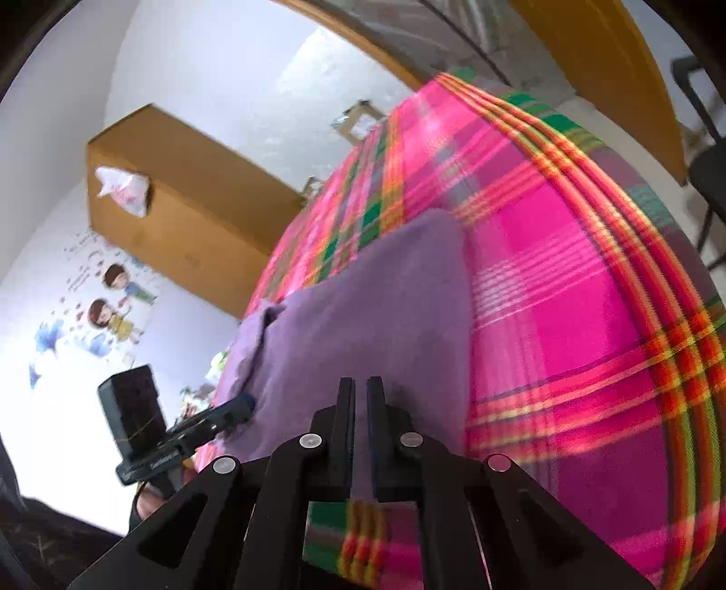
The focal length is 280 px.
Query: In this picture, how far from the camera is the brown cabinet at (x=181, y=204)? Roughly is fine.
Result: Roughly 43 inches.
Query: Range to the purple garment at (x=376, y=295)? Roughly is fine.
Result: Roughly 7 inches.
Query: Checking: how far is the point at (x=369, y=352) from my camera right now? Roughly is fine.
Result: Roughly 6 inches.
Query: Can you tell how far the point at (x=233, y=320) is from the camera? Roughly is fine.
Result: Roughly 75 inches.
